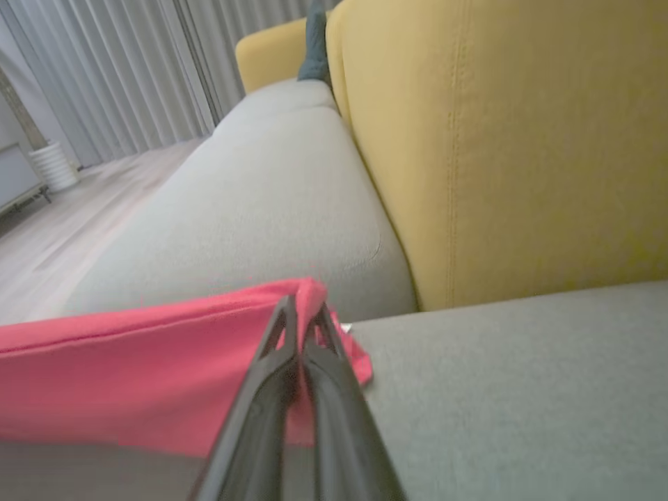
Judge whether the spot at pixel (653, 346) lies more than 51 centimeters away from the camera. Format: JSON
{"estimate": false}
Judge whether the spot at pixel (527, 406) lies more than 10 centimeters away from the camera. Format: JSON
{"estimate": true}
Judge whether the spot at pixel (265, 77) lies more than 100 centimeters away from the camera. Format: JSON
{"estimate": true}
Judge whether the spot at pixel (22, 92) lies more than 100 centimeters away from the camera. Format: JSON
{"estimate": true}
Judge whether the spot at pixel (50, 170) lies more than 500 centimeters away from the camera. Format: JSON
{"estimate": false}
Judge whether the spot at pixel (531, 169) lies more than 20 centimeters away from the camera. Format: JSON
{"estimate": true}
